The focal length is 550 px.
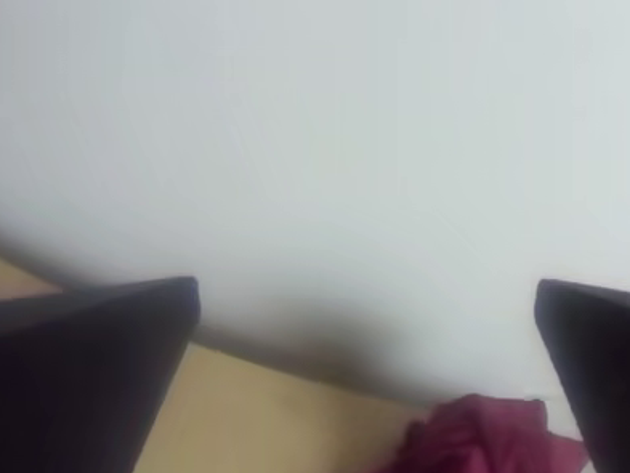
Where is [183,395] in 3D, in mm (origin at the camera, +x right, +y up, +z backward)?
(-131, -159, -520)

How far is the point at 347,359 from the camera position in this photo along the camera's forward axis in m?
0.723

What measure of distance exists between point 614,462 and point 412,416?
52.6 centimetres

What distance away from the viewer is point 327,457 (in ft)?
1.644

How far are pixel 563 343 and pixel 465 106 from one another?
47.9cm

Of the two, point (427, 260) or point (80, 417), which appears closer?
point (80, 417)

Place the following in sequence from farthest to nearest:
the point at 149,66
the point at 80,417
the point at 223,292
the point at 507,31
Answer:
the point at 223,292, the point at 149,66, the point at 507,31, the point at 80,417

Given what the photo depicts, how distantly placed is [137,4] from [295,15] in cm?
17.8

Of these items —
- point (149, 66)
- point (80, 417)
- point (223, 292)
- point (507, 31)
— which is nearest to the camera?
point (80, 417)

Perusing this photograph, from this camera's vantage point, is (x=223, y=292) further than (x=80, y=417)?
Yes

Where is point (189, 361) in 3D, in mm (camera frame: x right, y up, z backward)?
(-132, -133, -560)

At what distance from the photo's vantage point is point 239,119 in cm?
58.1

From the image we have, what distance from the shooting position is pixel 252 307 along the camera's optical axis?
0.702 m

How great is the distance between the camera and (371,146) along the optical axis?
0.573 m

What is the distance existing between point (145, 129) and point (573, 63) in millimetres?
474

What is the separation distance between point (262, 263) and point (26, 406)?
60.9cm

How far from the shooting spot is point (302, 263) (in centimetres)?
65.9

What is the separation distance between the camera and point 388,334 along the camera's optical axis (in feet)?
2.275

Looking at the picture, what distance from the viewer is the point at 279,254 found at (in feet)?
2.155

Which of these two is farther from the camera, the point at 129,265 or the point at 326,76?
the point at 129,265

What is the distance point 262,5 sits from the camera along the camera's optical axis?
51.6 cm

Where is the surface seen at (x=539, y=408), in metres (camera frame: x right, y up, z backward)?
(0.197, -0.162, -0.455)

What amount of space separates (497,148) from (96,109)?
1.499 feet
